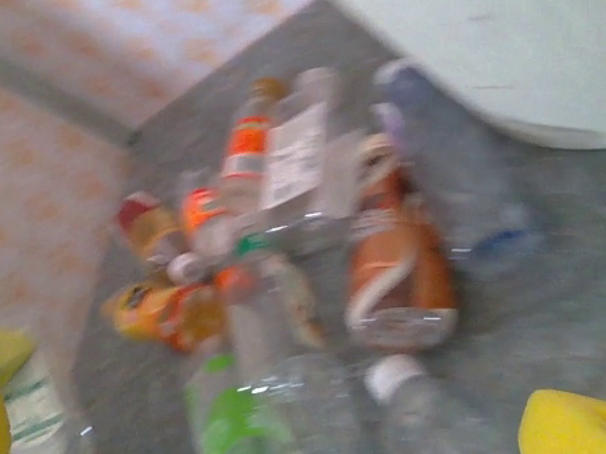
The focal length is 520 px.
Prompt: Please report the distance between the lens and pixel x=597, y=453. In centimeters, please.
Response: 7.8

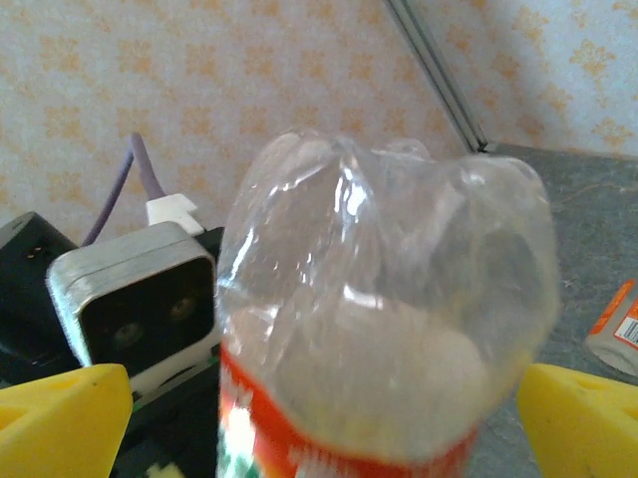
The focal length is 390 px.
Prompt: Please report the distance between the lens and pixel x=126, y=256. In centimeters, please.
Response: 11.6

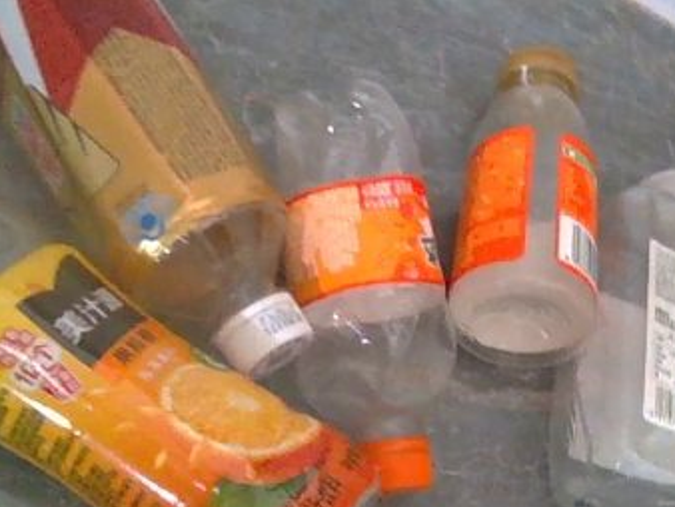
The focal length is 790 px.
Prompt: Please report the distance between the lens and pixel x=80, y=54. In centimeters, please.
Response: 27.3

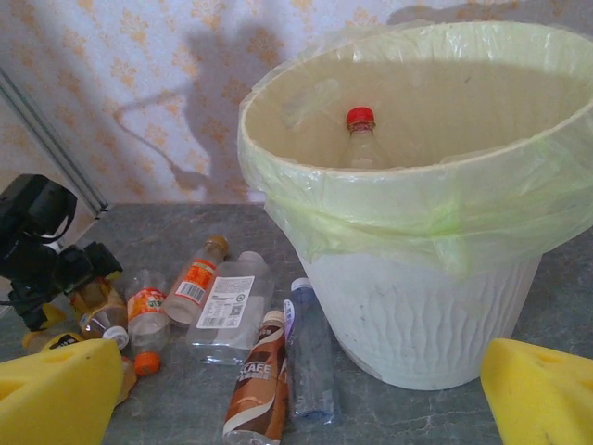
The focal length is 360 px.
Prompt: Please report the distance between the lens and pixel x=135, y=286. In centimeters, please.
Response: 53.8

